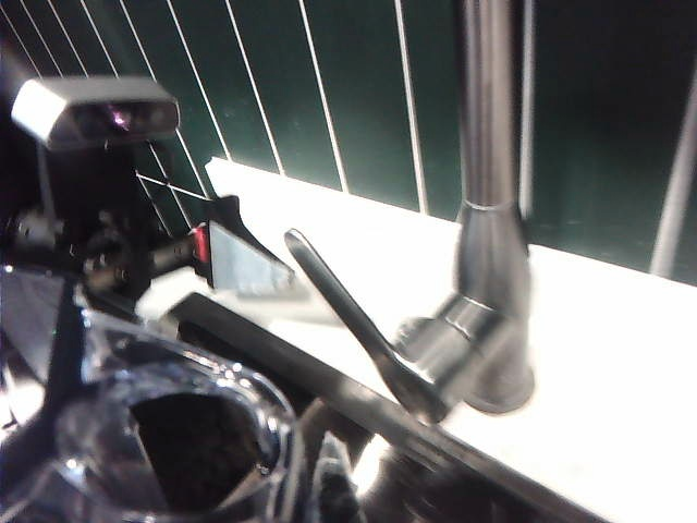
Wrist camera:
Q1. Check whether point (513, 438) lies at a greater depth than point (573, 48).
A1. Yes.

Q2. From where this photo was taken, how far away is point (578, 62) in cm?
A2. ~24.6 centimeters.

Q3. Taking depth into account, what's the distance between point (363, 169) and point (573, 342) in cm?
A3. ~19.7 centimeters.

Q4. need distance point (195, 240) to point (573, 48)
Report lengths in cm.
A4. ~23.8 centimeters.

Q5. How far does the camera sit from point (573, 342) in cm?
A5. ~33.2 centimeters.

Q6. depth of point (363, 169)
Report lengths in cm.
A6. ~39.1 centimeters.

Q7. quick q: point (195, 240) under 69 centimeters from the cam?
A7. Yes.

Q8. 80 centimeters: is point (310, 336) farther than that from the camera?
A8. No.

